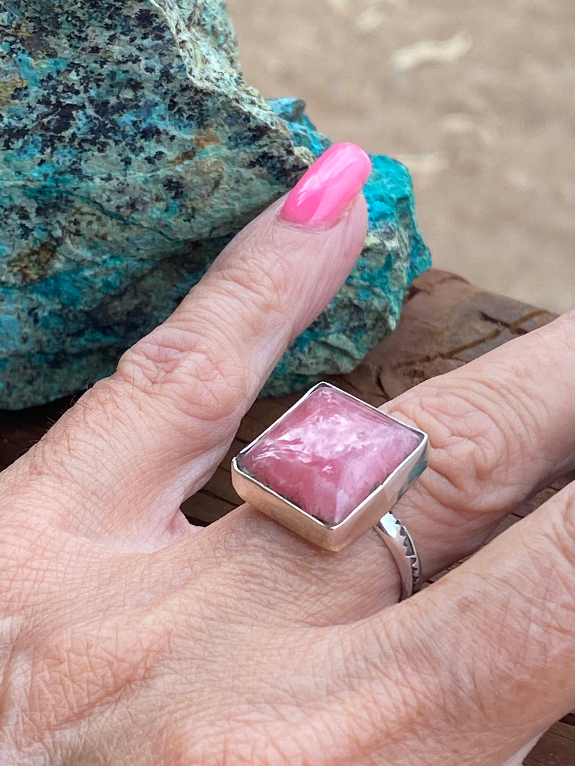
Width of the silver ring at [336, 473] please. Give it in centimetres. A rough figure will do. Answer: 2 cm.
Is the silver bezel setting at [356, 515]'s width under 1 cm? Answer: No.
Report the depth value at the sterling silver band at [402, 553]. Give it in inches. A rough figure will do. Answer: 6 in.
